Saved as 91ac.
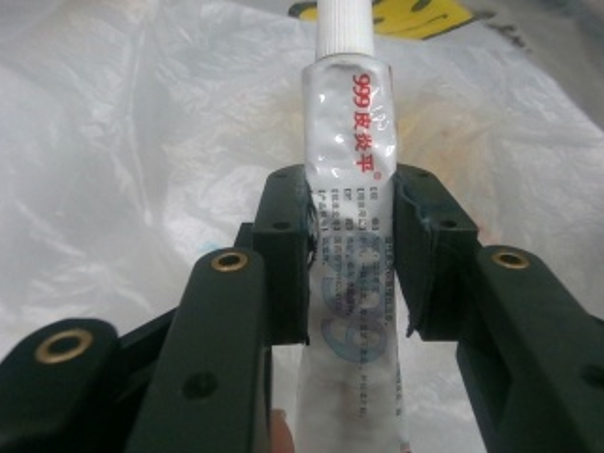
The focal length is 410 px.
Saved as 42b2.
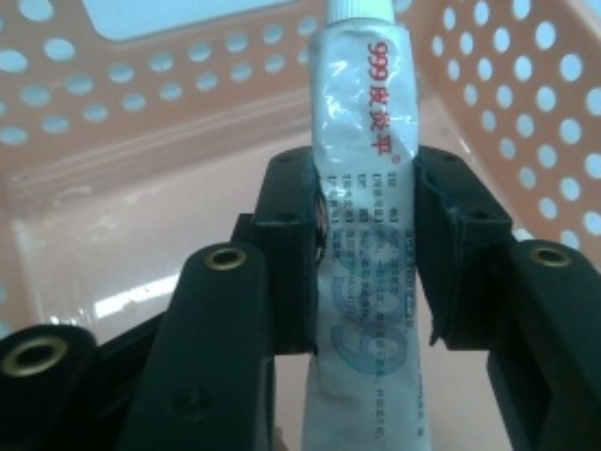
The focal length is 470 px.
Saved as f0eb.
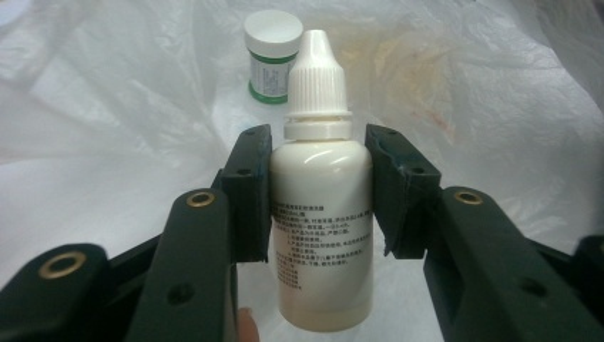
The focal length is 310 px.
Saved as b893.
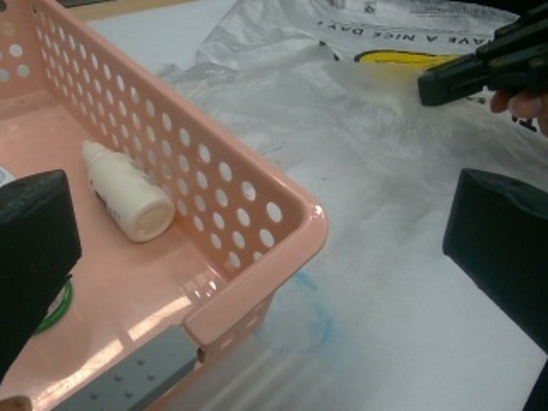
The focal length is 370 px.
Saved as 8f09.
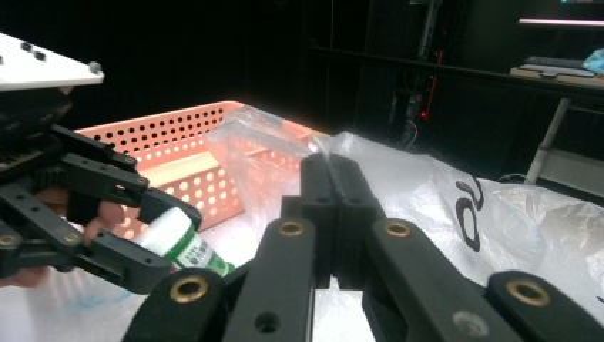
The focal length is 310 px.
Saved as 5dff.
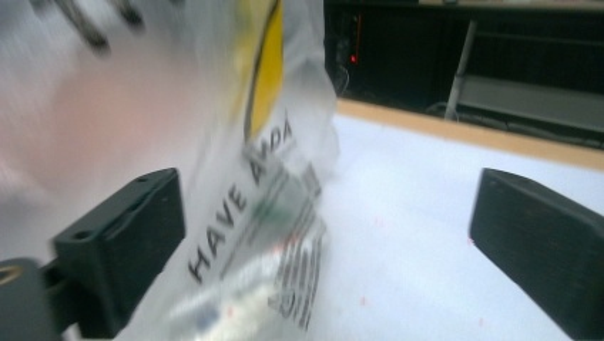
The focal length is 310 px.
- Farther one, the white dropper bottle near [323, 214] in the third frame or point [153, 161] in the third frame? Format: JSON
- {"result": "point [153, 161] in the third frame"}
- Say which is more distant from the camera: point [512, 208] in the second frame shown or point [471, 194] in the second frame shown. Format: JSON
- {"result": "point [512, 208] in the second frame shown"}
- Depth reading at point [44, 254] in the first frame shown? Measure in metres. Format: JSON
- {"result_m": 0.206}
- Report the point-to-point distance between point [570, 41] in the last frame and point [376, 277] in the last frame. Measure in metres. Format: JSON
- {"result_m": 1.534}
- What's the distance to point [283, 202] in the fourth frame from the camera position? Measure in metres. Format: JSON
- {"result_m": 0.143}
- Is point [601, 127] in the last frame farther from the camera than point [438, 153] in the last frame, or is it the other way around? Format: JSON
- {"result": "point [601, 127] in the last frame"}
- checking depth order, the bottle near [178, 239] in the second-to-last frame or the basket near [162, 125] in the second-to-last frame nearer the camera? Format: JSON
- {"result": "bottle"}
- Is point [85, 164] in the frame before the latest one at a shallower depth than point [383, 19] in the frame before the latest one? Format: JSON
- {"result": true}
